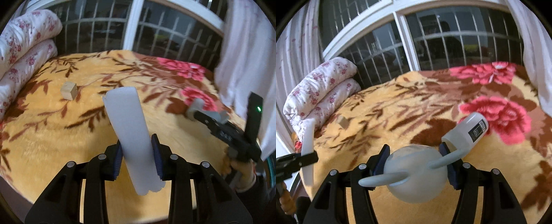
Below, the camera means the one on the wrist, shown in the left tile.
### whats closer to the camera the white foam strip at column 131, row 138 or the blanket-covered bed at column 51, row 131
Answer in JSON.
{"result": "white foam strip"}

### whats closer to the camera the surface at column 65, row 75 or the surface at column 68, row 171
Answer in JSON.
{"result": "surface at column 68, row 171"}

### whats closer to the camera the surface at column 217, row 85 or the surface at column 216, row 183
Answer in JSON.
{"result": "surface at column 216, row 183"}

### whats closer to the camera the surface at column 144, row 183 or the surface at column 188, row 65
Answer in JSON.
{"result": "surface at column 144, row 183"}

